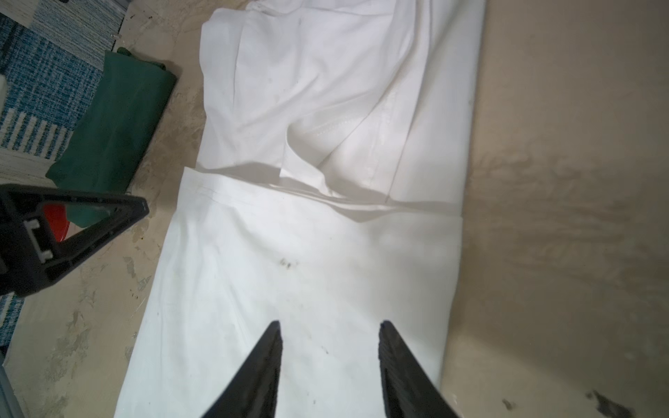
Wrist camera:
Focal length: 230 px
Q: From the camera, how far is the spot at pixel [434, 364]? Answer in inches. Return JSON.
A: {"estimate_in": 5.1}
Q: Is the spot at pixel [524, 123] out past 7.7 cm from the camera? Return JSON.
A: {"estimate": true}
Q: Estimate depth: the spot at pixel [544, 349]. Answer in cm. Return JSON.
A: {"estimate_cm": 11.6}
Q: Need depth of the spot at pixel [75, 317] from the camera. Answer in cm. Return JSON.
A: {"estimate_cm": 33.4}
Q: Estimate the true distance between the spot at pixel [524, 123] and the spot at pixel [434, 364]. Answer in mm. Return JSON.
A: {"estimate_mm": 140}
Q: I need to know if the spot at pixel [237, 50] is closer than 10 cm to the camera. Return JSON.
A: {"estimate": false}
